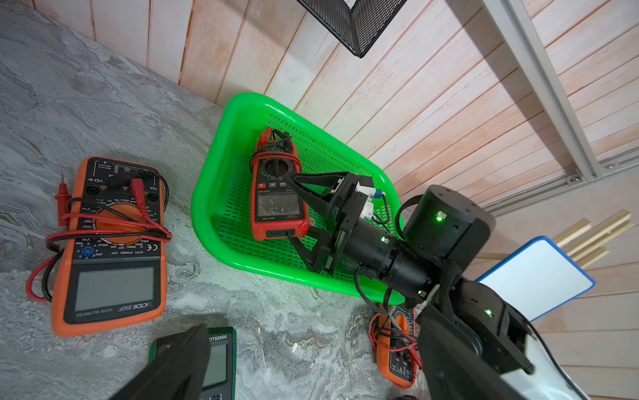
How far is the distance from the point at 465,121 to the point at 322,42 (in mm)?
341

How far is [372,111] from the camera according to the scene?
461 millimetres

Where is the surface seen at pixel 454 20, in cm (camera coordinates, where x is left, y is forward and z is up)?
(-21.4, 33.9, 26.1)

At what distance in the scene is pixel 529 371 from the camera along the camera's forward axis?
0.587ft

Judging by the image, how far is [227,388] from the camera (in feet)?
0.807

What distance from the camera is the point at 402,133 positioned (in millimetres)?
505

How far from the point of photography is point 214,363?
248 mm

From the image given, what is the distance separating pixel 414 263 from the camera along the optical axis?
0.235 meters

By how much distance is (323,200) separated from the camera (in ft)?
0.776

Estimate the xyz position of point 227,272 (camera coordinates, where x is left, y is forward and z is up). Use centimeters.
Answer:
(12.2, 31.7, -8.9)

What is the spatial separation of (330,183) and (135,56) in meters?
0.396

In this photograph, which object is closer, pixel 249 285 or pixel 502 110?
pixel 249 285

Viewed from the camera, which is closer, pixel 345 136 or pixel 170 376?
pixel 170 376

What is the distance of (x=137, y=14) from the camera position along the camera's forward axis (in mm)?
328

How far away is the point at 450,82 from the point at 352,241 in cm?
36.7

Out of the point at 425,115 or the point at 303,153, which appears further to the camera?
the point at 425,115

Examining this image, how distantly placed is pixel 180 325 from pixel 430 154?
59.2cm

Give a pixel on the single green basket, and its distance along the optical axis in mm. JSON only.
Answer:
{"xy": [208, 193], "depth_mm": 254}
